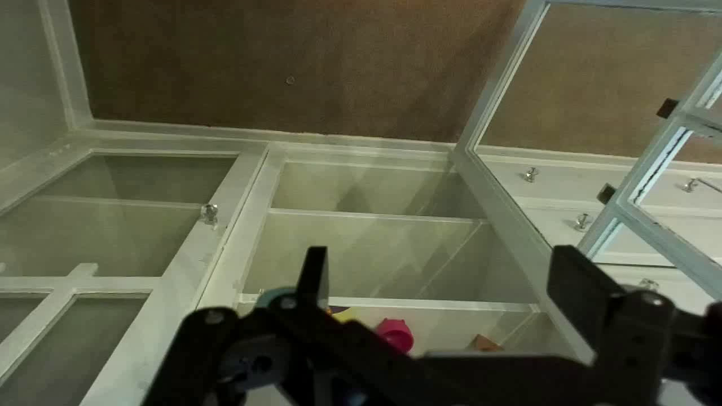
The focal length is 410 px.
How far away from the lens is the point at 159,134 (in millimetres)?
957

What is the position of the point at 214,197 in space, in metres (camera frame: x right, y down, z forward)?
(-0.256, -0.014, 0.709)

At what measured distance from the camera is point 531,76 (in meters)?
0.912

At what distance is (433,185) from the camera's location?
92.9 centimetres

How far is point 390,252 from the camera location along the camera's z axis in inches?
29.71

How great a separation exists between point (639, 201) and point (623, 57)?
0.600 metres

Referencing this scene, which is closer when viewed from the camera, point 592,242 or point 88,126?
point 592,242

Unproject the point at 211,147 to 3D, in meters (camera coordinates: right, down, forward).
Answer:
(-0.335, -0.128, 0.911)

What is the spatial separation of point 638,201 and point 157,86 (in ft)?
3.050

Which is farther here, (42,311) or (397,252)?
(397,252)

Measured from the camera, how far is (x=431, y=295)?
79.4 centimetres

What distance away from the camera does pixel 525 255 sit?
1.998ft

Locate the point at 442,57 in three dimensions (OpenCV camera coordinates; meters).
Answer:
(0.172, -0.323, 0.905)

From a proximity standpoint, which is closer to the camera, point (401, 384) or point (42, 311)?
point (401, 384)

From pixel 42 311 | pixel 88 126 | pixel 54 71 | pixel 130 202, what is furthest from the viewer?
pixel 88 126

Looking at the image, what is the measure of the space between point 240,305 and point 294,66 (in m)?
0.574

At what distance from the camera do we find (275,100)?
94.3cm

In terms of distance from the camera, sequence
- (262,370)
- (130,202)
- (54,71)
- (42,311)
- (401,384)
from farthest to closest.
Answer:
1. (54,71)
2. (130,202)
3. (42,311)
4. (262,370)
5. (401,384)

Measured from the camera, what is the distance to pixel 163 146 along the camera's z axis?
90.2 centimetres

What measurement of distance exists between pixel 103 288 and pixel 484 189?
0.626 meters

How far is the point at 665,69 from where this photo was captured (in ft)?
2.981

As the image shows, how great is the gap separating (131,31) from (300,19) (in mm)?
353

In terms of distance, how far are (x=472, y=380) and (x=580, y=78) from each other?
0.999m
